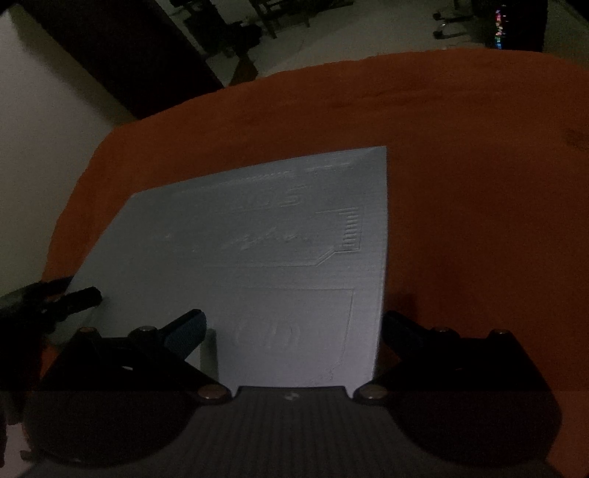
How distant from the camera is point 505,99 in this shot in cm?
21.8

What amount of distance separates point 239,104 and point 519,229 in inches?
16.17

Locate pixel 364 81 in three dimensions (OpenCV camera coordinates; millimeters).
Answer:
(87, -227, 305)

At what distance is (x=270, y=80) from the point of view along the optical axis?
38.2 centimetres

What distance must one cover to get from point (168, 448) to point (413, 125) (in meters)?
0.311

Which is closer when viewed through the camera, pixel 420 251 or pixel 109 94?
pixel 420 251

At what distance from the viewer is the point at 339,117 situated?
0.293 m

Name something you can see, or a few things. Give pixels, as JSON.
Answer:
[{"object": "pale wall", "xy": [44, 129]}]

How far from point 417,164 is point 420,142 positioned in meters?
0.029

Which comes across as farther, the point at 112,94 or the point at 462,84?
the point at 112,94

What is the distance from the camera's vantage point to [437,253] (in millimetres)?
201

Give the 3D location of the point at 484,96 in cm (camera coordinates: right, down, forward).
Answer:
(21.9, -18.5, 23.0)

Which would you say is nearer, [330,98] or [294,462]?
[294,462]

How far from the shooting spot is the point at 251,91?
0.388 meters

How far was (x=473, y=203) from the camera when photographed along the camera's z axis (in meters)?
0.201

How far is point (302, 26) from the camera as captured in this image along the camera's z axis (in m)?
2.003

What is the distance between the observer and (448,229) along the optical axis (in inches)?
8.01

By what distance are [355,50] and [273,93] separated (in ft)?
5.914
